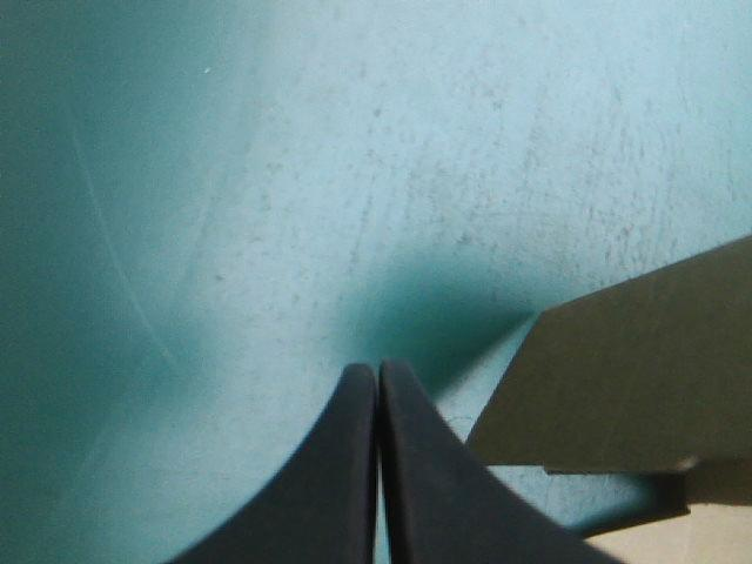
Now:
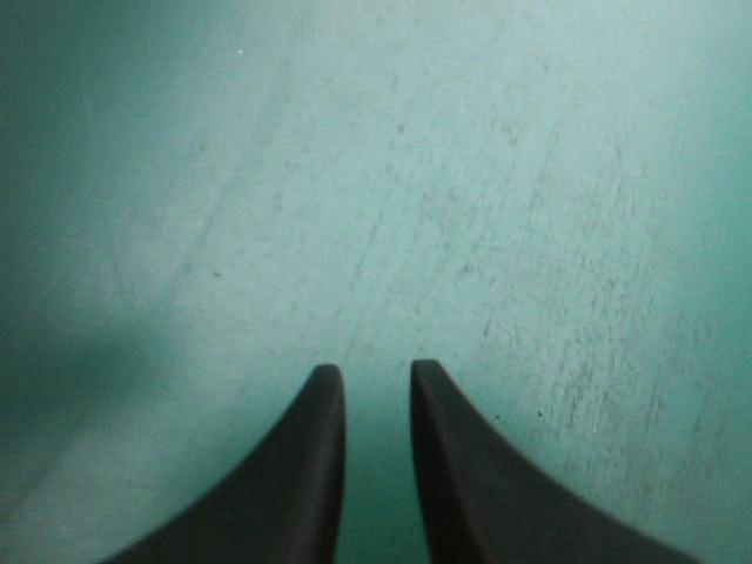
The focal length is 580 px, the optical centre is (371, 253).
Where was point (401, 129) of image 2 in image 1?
[377, 114]
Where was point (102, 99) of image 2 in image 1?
[89, 137]
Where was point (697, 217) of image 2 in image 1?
[717, 146]
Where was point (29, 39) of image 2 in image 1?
[17, 96]
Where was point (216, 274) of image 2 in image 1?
[217, 278]
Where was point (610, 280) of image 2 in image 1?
[624, 228]
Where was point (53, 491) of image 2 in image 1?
[100, 487]
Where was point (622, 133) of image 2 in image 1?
[618, 74]
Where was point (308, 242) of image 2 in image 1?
[300, 236]
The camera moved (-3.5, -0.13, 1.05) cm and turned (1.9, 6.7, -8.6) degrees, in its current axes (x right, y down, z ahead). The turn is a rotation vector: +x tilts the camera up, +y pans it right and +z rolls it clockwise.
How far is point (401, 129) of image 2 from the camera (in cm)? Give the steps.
Match in image 1: (377, 114)
Lens distortion: small
Without the rotation = (377, 114) rotated by (-1.9, -6.7, 8.6) degrees = (329, 131)
Parallax in x = 329 - 401 = -72 px
Pixels from centre = 329 - 371 = -42 px
Depth = (focal length * move right - pixels from centre * move ahead) / parallax = (580 * (-3.5) - (-42) * 1.05) / (-72) = (-2030 - (-44.1)) / (-72) = -1985.9 / (-72) = 27.6 cm
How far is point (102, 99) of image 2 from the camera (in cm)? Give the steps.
Match in image 1: (89, 137)
Lens distortion: small
Without the rotation = (89, 137) rotated by (-1.9, -6.7, 8.6) degrees = (23, 102)
Parallax in x = 23 - 102 = -79 px
Pixels from centre = 23 - 371 = -348 px
Depth = (focal length * move right - pixels from centre * move ahead) / parallax = (580 * (-3.5) - (-348) * 1.05) / (-79) = (-2030 - (-365.4)) / (-79) = -1664.6 / (-79) = 21.1 cm
